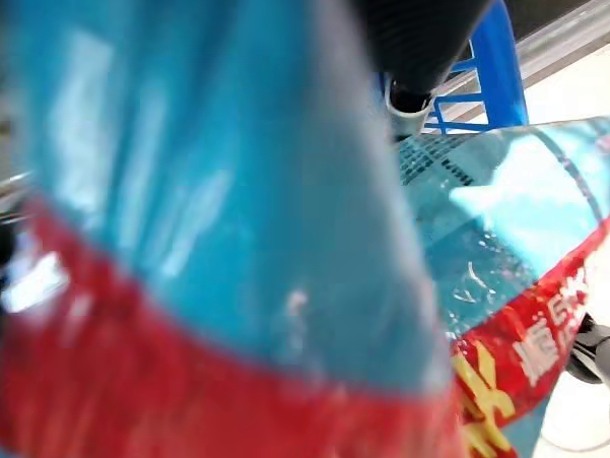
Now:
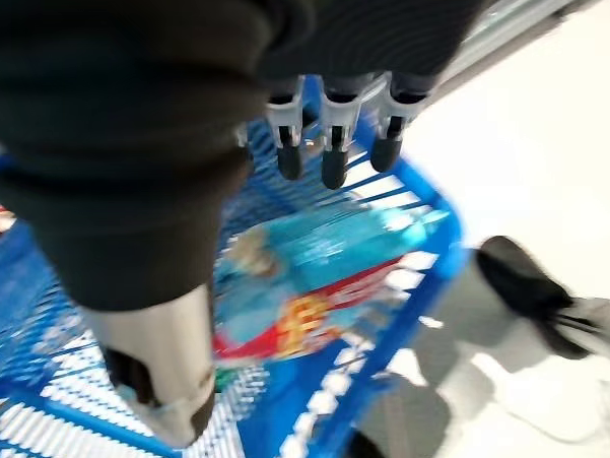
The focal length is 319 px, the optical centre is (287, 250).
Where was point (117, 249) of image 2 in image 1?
moved
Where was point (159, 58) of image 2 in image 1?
moved
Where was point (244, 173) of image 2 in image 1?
moved
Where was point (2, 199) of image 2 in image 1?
moved
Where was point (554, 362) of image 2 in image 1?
[580, 387]
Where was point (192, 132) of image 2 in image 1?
moved
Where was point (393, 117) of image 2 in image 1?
moved
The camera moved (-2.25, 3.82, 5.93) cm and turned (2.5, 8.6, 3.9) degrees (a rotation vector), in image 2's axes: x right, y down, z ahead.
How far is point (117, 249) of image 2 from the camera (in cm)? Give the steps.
In image 1: it moved, so can't triangulate
Depth by eye ~ 6.7 cm
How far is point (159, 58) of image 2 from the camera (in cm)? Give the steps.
In image 1: it moved, so can't triangulate
Depth by eye ~ 4.6 cm
